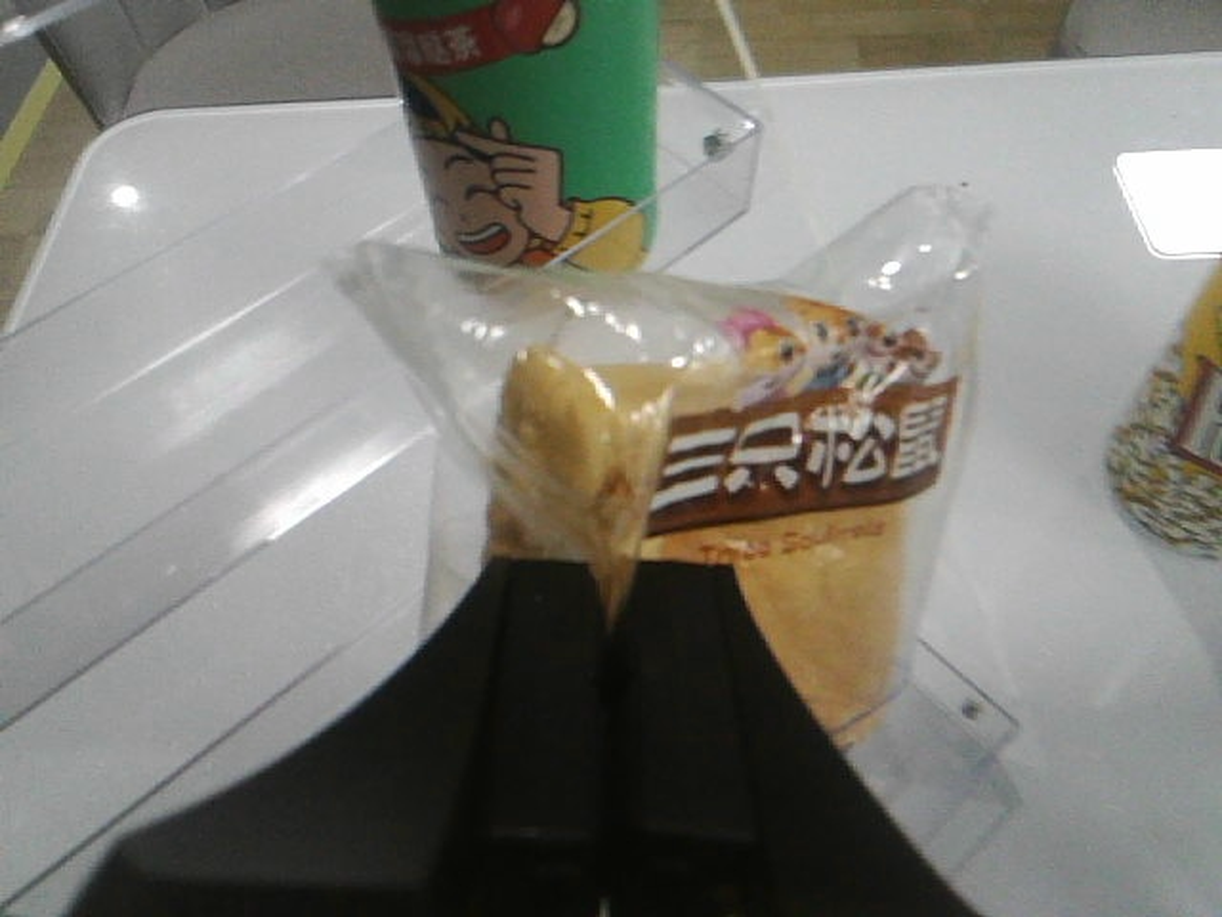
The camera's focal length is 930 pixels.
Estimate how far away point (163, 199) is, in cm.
59.5
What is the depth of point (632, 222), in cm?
24.6
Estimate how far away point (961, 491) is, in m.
0.447
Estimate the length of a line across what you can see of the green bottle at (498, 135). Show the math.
Physical span ≈ 5.9 cm
Opposite edges: (413, 135), (653, 135)
Span in pixels = 653 - 413 = 240 px
